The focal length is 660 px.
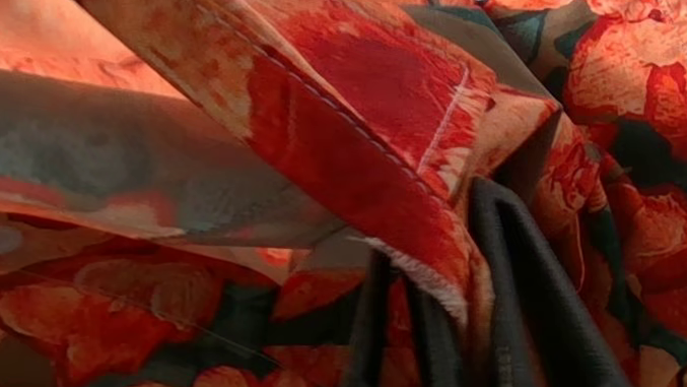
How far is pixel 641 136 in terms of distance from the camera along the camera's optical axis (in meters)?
0.258

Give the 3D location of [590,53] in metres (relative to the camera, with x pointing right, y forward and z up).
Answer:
(0.106, 0.275, 0.060)

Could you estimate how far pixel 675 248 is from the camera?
0.226m

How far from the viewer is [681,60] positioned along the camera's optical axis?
0.254m

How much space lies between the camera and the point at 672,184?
9.78 inches

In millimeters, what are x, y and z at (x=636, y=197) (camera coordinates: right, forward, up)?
(116, 248, -2)

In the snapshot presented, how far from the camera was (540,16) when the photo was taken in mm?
286

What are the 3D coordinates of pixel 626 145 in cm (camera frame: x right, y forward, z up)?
(11.7, 26.1, 2.0)

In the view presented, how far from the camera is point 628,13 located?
0.879ft

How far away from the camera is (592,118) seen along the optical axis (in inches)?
10.61

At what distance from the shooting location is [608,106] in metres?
0.266

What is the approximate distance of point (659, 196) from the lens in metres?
0.248
